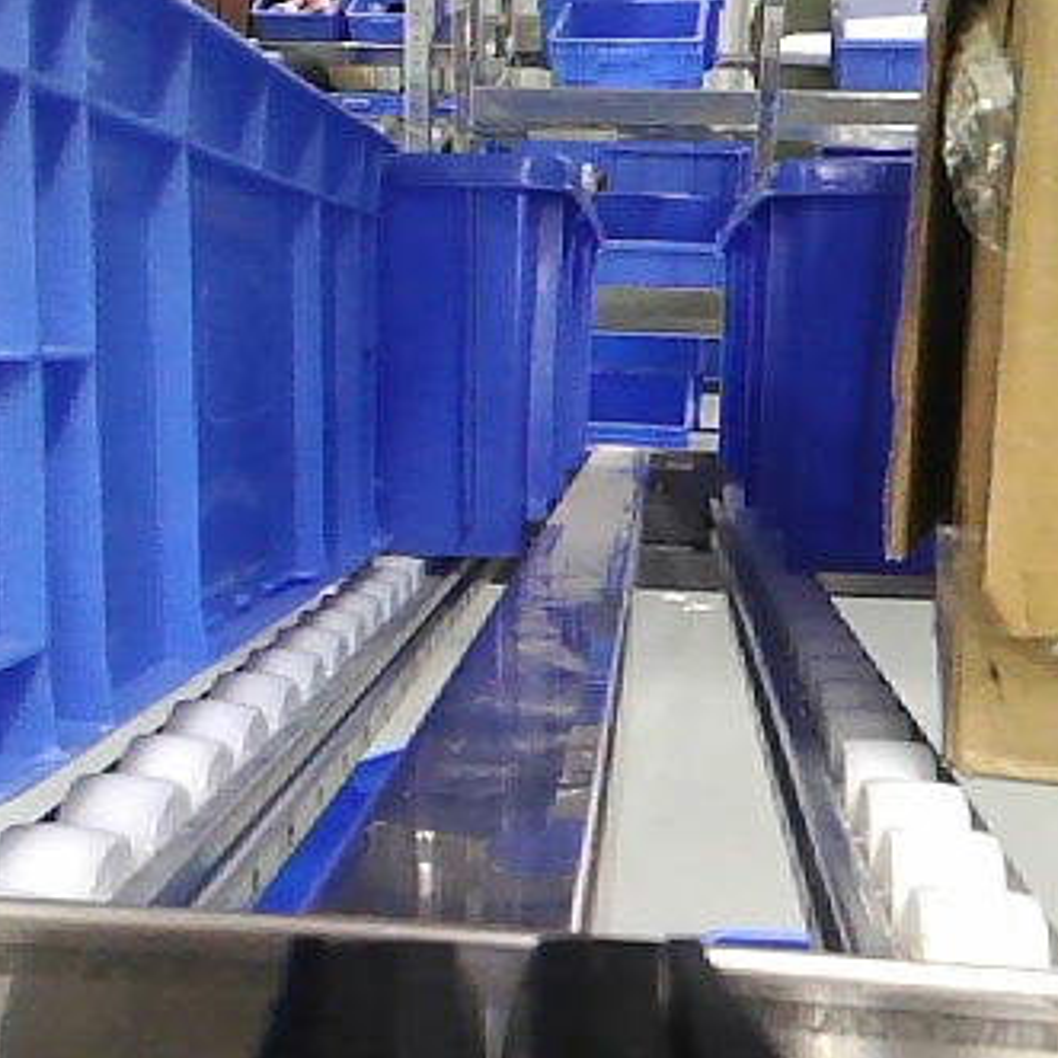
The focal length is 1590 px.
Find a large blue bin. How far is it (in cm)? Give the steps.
Location: (819, 247)
Edge pixels: (809, 160), (829, 569)
Size in the image = √((829 − 809)² + (569 − 160)²) = 409 px
Physical size ≈ 17.2 cm
Distance from the camera = focal length × physical size ÷ size in the image = 1590 × 17.2 ÷ 409 = 66.9 cm
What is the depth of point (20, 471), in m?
0.290
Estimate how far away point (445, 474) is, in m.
0.676
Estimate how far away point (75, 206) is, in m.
0.309
